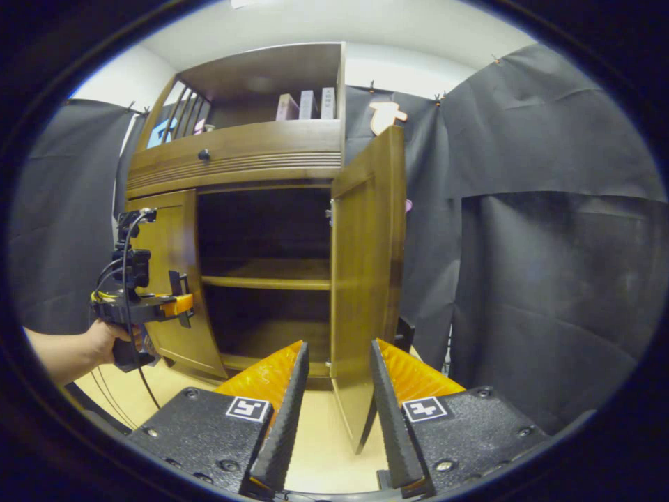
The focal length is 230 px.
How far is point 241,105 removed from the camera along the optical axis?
65.9cm

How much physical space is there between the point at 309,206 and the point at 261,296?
41.3cm

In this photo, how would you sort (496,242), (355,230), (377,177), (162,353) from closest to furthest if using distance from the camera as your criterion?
1. (377,177)
2. (355,230)
3. (162,353)
4. (496,242)

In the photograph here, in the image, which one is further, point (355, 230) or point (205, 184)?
point (205, 184)

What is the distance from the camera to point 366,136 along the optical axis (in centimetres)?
96.5

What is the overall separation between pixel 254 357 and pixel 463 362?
908 mm

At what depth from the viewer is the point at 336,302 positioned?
0.382 meters

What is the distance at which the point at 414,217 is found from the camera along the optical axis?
102.0 cm

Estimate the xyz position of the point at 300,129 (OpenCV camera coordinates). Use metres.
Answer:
(-0.067, -0.272, 0.377)

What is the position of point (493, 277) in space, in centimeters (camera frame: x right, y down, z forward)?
(53.8, 10.0, 61.3)

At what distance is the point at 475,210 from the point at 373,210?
2.670ft

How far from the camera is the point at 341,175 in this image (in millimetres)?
307

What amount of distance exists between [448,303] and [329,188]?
0.950 metres

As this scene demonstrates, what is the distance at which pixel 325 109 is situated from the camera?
590mm

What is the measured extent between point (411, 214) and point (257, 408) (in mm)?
1073

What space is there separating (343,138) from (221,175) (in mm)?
251

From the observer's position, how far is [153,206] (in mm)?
387

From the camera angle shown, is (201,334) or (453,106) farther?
(453,106)

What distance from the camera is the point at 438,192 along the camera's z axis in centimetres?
99.9

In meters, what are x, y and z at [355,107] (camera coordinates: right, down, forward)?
(0.106, -0.882, 0.969)

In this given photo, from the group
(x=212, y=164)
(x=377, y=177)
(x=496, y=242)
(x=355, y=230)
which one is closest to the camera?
(x=377, y=177)

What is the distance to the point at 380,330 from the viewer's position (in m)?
0.163

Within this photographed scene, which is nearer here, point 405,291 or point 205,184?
point 205,184
